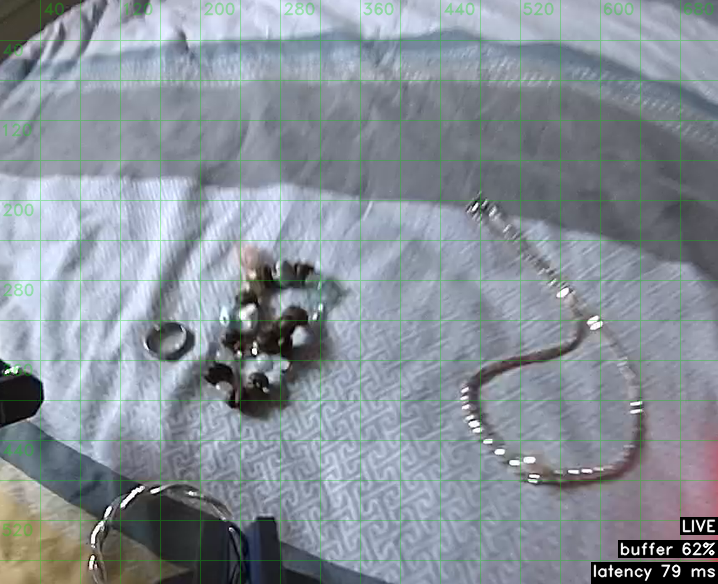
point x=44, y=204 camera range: 33.5 centimetres
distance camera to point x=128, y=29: 64.5 centimetres
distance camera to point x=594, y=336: 20.9 centimetres
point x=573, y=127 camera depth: 31.3 centimetres
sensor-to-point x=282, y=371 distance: 21.0 centimetres
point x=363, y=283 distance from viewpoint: 23.7 centimetres
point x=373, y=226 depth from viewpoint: 26.5 centimetres
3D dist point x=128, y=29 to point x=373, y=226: 62.1 centimetres
